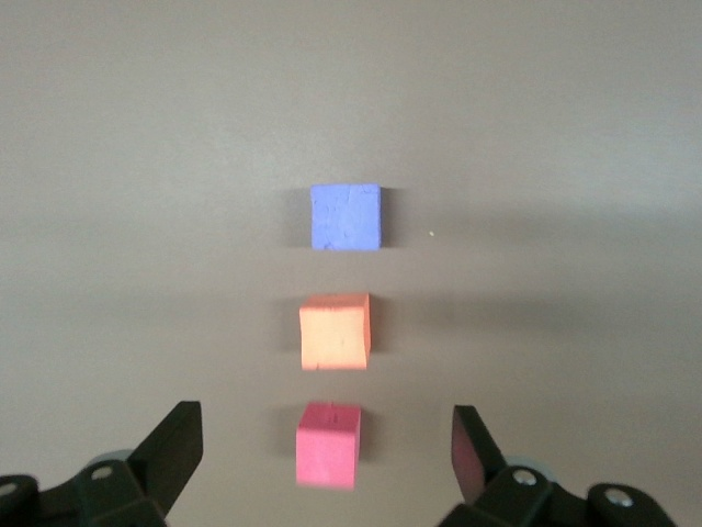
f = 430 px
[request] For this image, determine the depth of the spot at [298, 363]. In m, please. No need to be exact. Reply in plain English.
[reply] 0.47 meters or so.
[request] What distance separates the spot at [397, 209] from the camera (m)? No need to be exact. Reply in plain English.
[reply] I'd estimate 0.44 meters.
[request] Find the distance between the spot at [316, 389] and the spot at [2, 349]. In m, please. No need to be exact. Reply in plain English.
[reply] About 0.38 meters.
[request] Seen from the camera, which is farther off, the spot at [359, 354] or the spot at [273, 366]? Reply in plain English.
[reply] That would be the spot at [273, 366].
